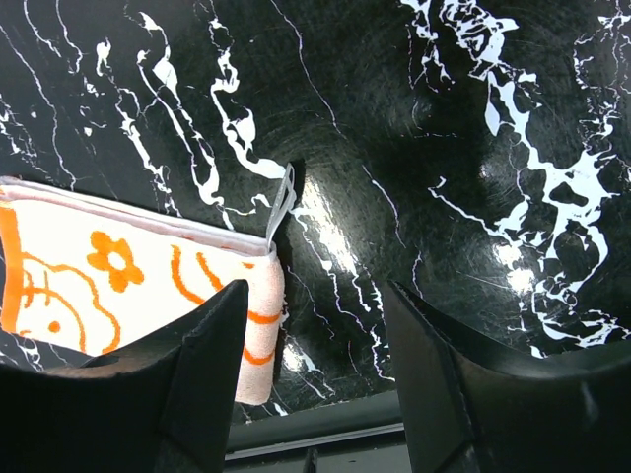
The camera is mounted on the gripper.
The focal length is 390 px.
the surface at [270, 131] further from lens than the surface at [157, 292]
Return a boolean.
false
the surface at [190, 73] further from lens than the surface at [509, 23]
Return a boolean.
true
the surface at [510, 332] further from lens than the surface at [55, 112]
Return a boolean.
false
depth from camera for the surface at [117, 38]
Depth: 239 millimetres.
From the surface at [510, 332], how far is the surface at [55, 112]?
roughly 338 millimetres
Distance, the surface at [270, 131] to the surface at [509, 23]?
About 133 millimetres.
